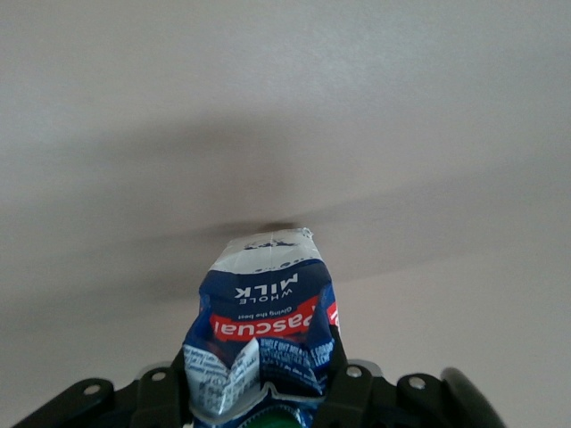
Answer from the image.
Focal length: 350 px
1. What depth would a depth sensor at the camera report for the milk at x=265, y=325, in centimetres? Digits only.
11.5
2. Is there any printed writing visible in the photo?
Yes, there is.
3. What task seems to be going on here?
The gripper seems to be picking up or moving a small printed package.
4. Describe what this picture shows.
A black gripper holds a crumpled blue, white and red package, with its printing upside down, against a plain pale surface.
